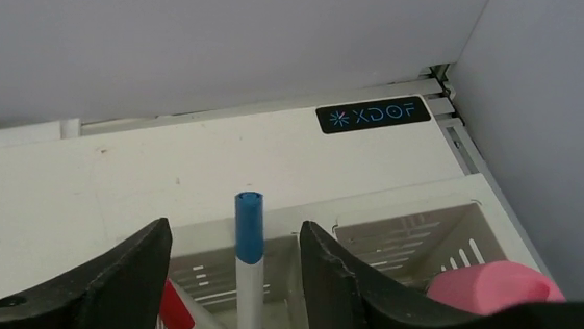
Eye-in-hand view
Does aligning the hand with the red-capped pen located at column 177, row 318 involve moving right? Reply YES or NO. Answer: NO
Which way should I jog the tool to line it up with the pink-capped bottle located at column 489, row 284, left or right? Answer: Right
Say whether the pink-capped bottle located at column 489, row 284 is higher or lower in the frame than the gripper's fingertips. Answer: Lower
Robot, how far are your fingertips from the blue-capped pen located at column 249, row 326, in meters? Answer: Roughly 0.062 meters
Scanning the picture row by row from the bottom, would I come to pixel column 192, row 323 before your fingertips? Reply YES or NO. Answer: YES
